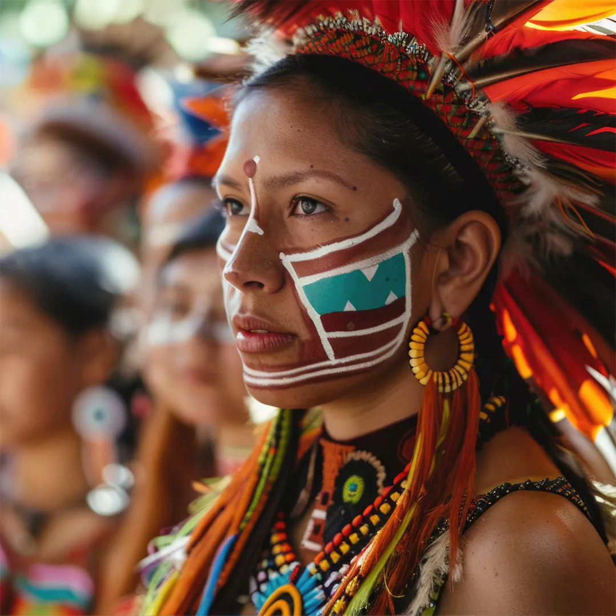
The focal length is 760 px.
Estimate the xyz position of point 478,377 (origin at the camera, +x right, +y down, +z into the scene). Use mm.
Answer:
(347, 141, 1546)

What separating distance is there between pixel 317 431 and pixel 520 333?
1.64 feet

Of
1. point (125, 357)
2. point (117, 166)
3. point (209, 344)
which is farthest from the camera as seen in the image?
point (117, 166)

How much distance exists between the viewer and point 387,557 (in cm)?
135

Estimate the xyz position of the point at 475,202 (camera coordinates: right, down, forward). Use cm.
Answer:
(33, -21, 148)

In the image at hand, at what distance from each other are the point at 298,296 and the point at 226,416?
158cm

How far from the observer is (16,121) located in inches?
191

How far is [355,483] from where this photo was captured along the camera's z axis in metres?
1.51

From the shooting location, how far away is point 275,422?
175 centimetres

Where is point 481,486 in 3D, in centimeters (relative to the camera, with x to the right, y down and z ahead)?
(31, 32, 138)

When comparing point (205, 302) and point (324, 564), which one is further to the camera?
point (205, 302)

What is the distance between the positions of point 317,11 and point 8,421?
2219 millimetres

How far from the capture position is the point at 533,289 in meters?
1.66

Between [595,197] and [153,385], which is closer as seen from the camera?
[595,197]

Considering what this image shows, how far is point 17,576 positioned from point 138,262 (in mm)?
1669

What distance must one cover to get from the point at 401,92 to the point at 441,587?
891mm

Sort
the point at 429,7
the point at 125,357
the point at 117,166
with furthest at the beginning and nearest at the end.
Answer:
the point at 117,166 → the point at 125,357 → the point at 429,7

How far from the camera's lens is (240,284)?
139cm

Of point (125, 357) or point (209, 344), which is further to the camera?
point (125, 357)

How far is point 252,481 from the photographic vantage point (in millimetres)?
1712

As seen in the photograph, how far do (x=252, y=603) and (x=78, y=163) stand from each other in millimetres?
3694

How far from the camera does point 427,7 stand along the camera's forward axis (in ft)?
4.60

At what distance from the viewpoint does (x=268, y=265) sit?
4.52ft
